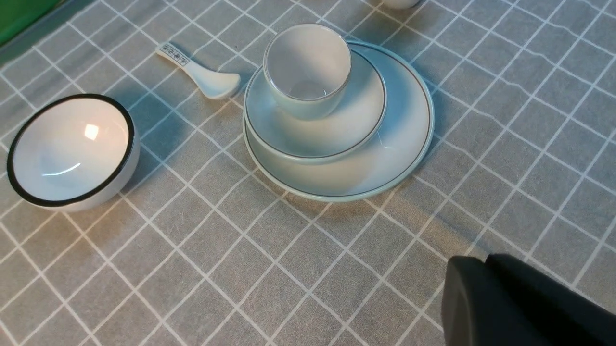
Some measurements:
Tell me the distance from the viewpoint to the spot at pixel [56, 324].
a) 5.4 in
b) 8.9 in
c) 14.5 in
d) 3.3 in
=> c) 14.5 in
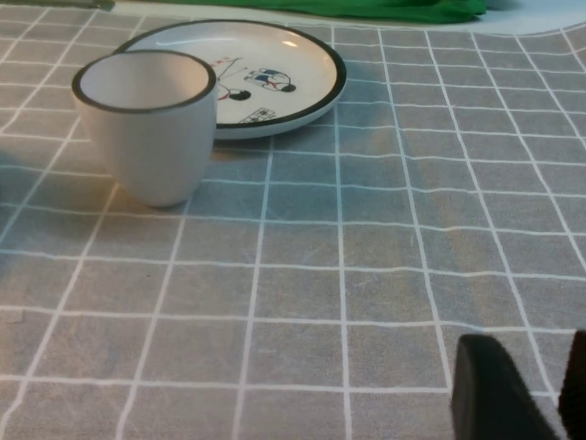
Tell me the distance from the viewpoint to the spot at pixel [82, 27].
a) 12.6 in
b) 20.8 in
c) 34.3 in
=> b) 20.8 in
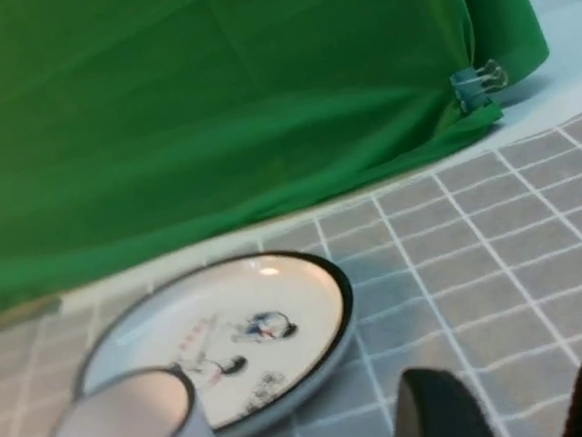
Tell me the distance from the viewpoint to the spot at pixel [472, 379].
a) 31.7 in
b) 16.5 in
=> b) 16.5 in
